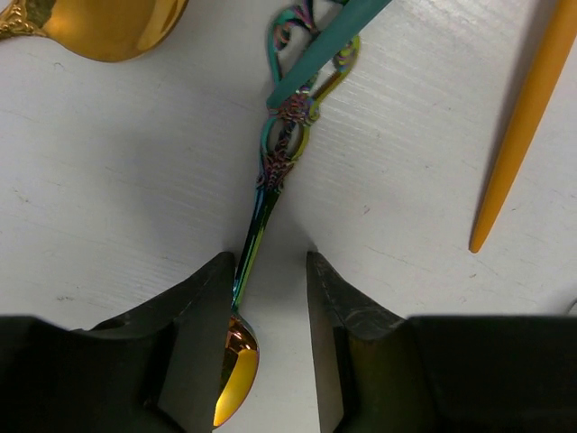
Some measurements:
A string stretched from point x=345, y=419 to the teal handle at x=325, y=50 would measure 9.1 centimetres.
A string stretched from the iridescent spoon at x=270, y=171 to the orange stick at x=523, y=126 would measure 8.3 centimetres.
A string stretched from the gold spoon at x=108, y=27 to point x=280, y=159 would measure 6.1 centimetres.
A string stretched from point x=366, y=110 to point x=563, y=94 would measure 6.1 centimetres.
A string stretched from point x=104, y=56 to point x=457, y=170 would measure 11.7 centimetres.
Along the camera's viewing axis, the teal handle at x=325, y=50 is 9.8 centimetres out.
